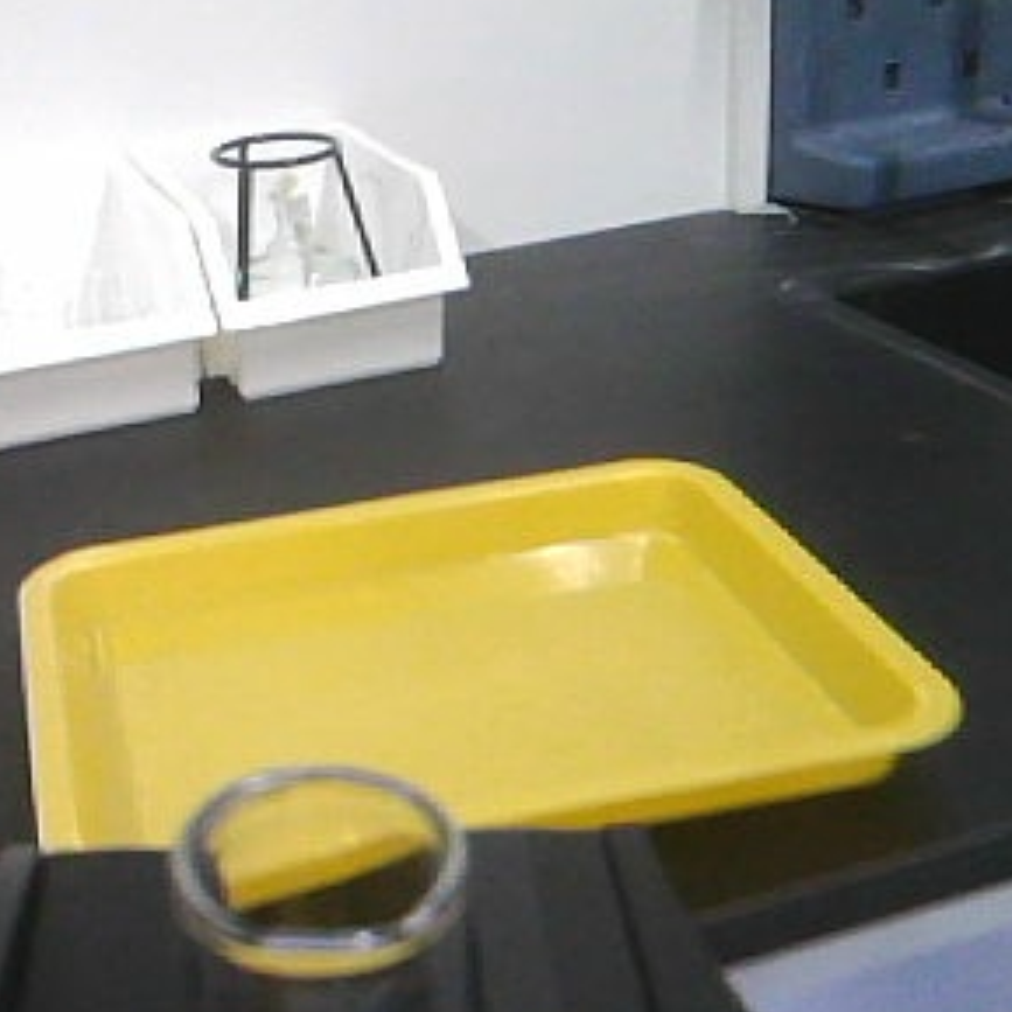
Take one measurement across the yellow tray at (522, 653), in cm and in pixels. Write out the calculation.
True size ~ 33.5 cm
Opposite edges: (28, 708), (874, 614)
Size in pixels = sqrt((874 - 28)**2 + (708 - 614)**2) = 851 px
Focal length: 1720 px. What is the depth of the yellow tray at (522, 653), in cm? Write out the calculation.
Distance = focal length * true size / size in pixels = 1720 * 33.5 / 851 = 67.7 cm
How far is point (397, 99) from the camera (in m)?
1.228
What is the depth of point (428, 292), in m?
1.030
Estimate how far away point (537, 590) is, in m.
0.797
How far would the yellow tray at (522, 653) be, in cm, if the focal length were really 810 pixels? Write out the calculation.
Distance = focal length * true size / size in pixels = 810 * 33.5 / 851 = 31.9 cm
